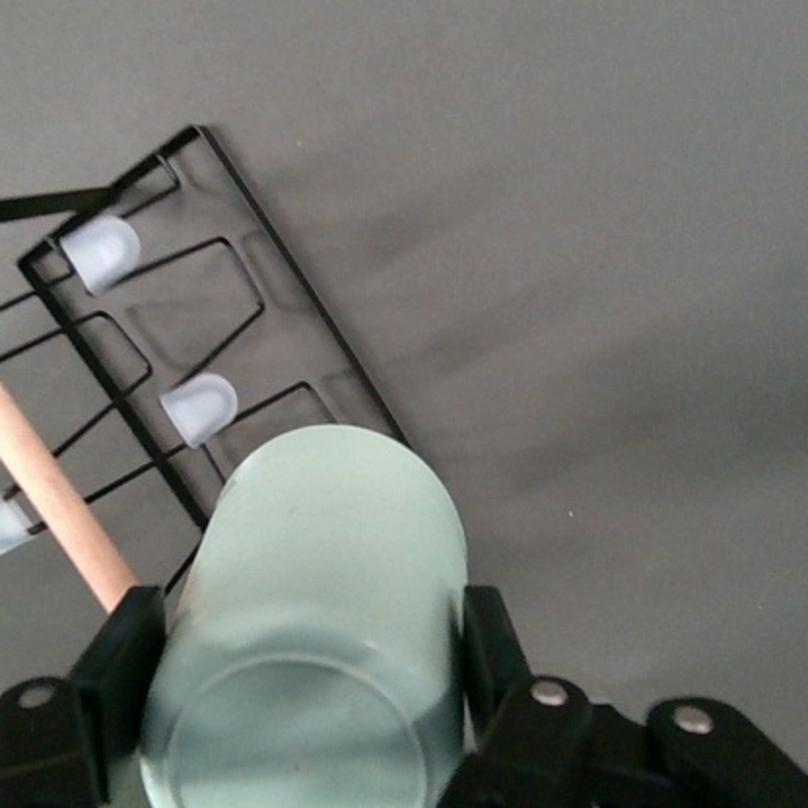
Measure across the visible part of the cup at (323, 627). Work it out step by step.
Physical size ≈ 5.5 cm
Edge pixels: (167, 626), (458, 629)
Size in the image = √((458 - 167)² + (629 - 626)²) = 291 px
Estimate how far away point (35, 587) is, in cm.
47.9
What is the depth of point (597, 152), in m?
0.363
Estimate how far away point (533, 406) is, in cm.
40.1
